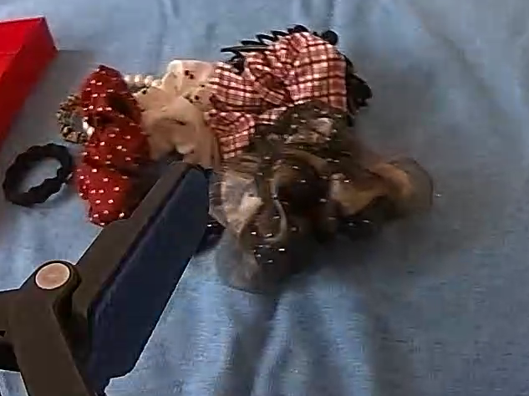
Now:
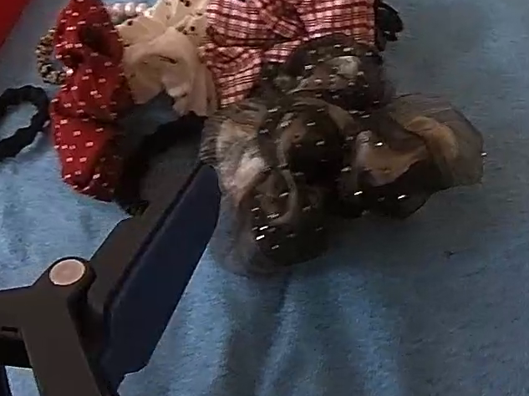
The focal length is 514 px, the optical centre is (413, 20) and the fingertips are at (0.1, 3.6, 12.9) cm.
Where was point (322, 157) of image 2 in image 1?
[305, 193]
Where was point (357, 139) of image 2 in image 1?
[330, 179]
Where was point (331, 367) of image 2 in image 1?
[314, 361]
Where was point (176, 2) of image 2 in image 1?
[182, 76]
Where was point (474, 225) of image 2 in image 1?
[428, 249]
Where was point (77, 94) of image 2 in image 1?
[104, 149]
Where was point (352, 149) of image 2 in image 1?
[327, 186]
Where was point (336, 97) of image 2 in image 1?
[315, 149]
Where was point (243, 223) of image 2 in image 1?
[244, 247]
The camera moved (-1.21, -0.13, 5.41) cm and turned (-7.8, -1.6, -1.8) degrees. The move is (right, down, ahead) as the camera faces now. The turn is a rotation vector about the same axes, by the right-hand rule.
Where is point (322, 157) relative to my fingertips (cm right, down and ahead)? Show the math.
Same point in image 1: (305, 193)
Lens distortion: too large to triangulate
Estimated depth ~ 15.9 cm
Right of the camera ~ -2.9 cm
Down from the camera ~ 4.4 cm
Offset = (right, down, depth) - fingertips = (-2.9, 4.4, 15.9) - (0.1, 3.6, 12.9) = (-3.0, 0.8, 3.0) cm
If I closed now, would that point be between the fingertips? no
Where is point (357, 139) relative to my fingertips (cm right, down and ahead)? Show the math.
Same point in image 1: (330, 179)
Lens distortion: too large to triangulate
Estimated depth ~ 16.4 cm
Right of the camera = (x - centre x) * depth / focal length = (357 - 413) * 16.4 / 514 = -1.8 cm
Down from the camera = (y - centre y) * depth / focal length = (139 - 20) * 16.4 / 514 = 3.8 cm
Offset = (right, down, depth) - fingertips = (-1.8, 3.8, 16.4) - (0.1, 3.6, 12.9) = (-1.9, 0.2, 3.5) cm
If I closed now, would that point be between the fingertips? no
